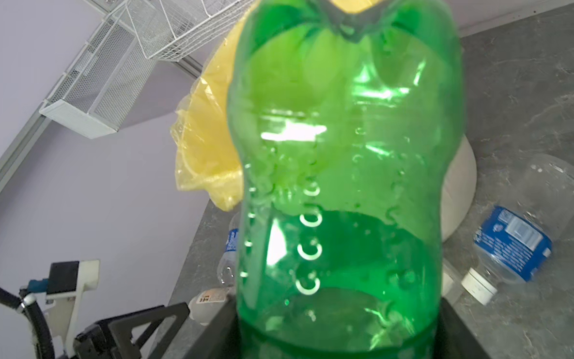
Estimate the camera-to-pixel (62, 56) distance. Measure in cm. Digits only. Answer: 75.4
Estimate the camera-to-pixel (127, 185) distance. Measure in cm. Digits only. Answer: 83.6
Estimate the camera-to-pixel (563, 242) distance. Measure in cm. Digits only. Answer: 32.8
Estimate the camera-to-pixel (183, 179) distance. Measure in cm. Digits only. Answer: 30.9
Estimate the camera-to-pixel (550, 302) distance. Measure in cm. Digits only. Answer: 32.2
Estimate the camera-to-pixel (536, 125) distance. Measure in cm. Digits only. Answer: 38.1
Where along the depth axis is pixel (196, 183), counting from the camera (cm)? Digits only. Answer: 29.5
